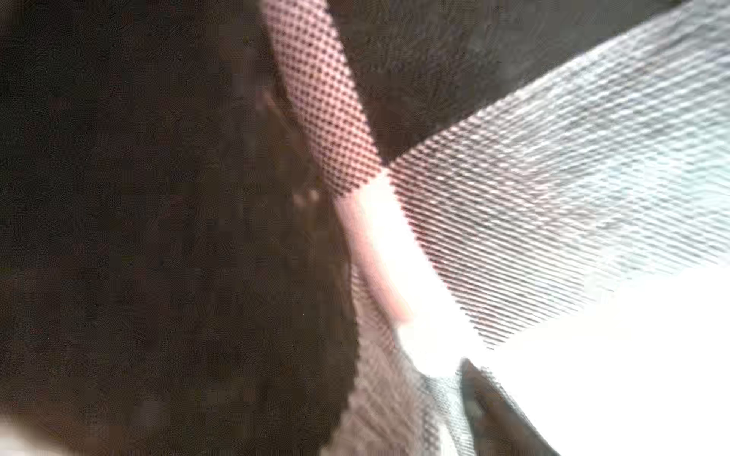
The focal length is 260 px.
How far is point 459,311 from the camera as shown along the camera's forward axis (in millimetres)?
97

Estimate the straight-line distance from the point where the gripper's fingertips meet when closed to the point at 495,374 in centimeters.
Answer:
5.2

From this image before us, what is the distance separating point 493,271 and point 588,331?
3.9 cm

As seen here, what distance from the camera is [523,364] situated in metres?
0.098

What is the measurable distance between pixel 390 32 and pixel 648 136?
6.7 centimetres

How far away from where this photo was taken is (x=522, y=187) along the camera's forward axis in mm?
74

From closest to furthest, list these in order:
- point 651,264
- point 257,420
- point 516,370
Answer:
point 257,420 → point 651,264 → point 516,370

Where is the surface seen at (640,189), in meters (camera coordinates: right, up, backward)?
(0.073, 0.009, -0.067)

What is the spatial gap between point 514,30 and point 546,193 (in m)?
0.040

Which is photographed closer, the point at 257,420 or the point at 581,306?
the point at 257,420

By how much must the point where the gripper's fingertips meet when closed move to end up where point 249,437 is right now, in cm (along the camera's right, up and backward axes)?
(-2.2, 1.2, 4.5)

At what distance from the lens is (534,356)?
9.6 cm

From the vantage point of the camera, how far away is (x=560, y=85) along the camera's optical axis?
61 mm

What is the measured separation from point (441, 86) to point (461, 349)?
87mm

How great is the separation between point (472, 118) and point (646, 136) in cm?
4.1

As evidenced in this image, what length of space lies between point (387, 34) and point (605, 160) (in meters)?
0.063

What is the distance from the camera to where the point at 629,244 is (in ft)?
0.243

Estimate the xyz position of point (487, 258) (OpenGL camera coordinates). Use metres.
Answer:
(0.044, -0.011, -0.090)

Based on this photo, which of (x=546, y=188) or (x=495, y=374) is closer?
(x=546, y=188)

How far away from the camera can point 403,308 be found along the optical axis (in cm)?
9.7

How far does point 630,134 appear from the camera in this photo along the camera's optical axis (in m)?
0.062

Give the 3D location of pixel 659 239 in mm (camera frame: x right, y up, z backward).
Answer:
(83, -4, -72)

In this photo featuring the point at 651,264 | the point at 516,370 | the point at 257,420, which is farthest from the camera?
the point at 516,370

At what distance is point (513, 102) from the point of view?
0.208 feet

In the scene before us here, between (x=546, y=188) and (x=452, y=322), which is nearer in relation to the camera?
(x=546, y=188)

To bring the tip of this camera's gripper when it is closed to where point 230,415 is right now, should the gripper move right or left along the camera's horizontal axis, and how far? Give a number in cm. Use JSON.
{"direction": "left", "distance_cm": 2.6}
